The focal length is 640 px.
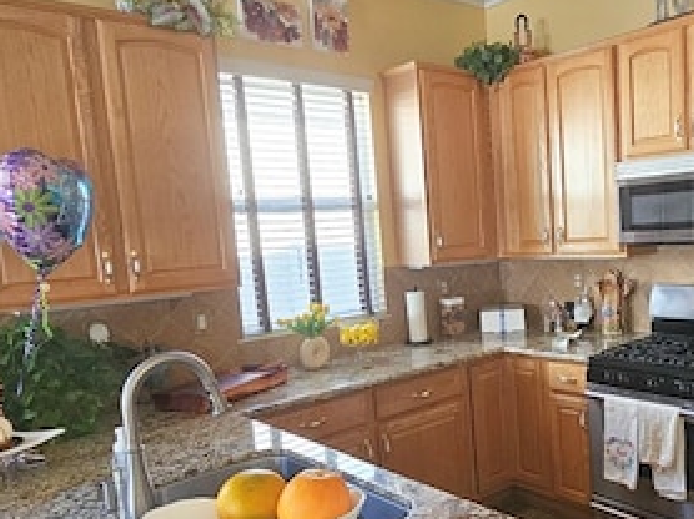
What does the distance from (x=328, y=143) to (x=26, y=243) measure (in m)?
1.69

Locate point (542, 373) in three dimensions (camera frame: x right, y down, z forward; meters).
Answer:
(0.98, 0.56, 3.00)

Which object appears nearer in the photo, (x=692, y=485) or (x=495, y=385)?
(x=692, y=485)

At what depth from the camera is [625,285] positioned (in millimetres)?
3164

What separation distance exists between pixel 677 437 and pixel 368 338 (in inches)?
62.9

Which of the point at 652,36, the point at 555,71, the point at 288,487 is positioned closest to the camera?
the point at 288,487

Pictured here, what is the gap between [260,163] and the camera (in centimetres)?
326

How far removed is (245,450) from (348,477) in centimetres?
47

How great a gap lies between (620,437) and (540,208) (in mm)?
1312

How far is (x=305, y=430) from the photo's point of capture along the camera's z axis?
2.68 metres

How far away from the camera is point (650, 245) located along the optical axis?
9.49 ft

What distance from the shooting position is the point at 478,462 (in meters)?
3.11

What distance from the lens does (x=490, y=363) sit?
3.18m

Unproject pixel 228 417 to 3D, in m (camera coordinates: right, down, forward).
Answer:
(-0.37, 0.56, 2.40)

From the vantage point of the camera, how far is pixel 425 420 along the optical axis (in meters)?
2.95

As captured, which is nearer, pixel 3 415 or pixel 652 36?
pixel 3 415

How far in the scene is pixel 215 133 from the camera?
278 centimetres

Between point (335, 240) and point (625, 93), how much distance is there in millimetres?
1632

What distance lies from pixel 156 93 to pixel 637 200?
2025mm

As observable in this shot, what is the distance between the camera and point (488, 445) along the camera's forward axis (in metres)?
3.14

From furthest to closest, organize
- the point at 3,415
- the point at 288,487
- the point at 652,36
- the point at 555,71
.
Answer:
the point at 555,71 > the point at 652,36 > the point at 3,415 > the point at 288,487

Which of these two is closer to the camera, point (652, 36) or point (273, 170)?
point (652, 36)

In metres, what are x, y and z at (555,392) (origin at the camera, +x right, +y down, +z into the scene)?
(1.02, 0.65, 2.93)
